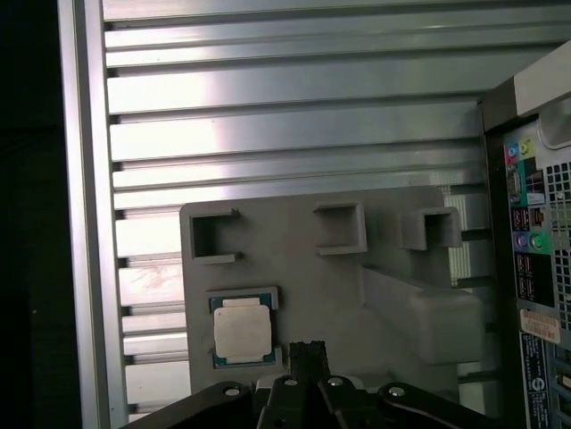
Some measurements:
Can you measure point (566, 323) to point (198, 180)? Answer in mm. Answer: 285mm
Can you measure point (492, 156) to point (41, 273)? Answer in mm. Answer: 1260mm
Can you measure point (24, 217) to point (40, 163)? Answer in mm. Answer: 179mm
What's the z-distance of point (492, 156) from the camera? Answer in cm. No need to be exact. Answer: 28cm
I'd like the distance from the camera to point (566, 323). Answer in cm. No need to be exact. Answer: 23cm
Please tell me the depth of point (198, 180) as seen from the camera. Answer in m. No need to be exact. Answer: 0.29m
